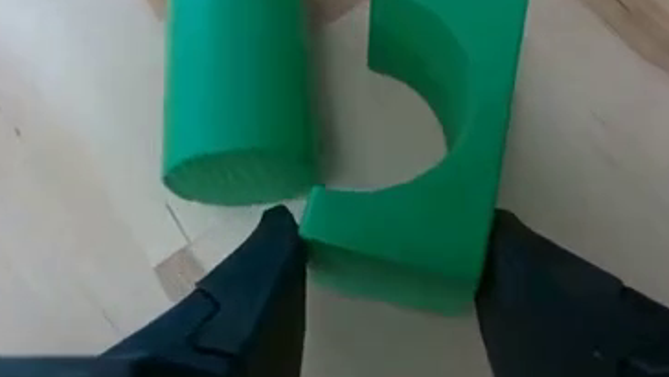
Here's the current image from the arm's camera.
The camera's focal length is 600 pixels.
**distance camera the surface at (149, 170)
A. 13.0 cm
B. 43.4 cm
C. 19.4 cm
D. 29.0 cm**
A

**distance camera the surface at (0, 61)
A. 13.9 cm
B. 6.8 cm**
A

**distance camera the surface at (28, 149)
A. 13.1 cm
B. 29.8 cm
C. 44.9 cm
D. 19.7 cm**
A

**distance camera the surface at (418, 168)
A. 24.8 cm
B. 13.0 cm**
B

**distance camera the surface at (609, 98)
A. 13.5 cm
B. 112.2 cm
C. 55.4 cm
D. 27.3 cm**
A

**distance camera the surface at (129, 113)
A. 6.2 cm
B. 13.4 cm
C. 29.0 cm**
B

